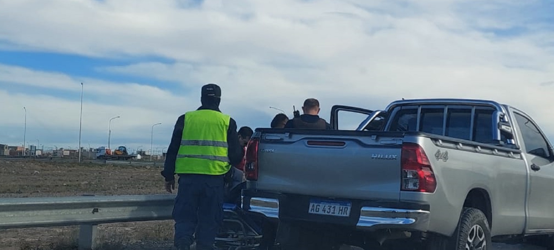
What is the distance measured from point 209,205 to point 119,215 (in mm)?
1239

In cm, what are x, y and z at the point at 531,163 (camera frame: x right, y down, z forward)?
(287, 44, 853)

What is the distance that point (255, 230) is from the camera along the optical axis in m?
8.08

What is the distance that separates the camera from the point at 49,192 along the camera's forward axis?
23.5 meters

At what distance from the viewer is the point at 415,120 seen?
9.10 m

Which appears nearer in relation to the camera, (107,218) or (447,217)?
(447,217)

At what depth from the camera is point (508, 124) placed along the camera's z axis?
8.47m

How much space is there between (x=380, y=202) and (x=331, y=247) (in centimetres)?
130

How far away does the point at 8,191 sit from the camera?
2342cm

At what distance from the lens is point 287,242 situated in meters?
7.30

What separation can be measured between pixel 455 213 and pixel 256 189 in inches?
75.6

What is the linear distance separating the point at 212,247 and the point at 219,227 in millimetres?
234

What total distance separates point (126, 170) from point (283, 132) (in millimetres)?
43061

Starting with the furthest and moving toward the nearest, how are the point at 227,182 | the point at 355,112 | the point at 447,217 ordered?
the point at 355,112 > the point at 227,182 > the point at 447,217

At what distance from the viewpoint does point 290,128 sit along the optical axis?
24.7 ft

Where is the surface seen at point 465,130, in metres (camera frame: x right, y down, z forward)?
(2.17, 0.06, 8.70)

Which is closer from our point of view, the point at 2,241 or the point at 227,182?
the point at 227,182

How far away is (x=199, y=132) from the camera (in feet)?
25.2

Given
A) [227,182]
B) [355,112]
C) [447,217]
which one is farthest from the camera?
[355,112]

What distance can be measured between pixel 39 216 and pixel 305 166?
106 inches

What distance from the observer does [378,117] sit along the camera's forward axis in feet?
31.5

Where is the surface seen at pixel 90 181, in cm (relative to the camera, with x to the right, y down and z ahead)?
(-798, 243, 3264)

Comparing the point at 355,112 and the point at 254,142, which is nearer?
the point at 254,142
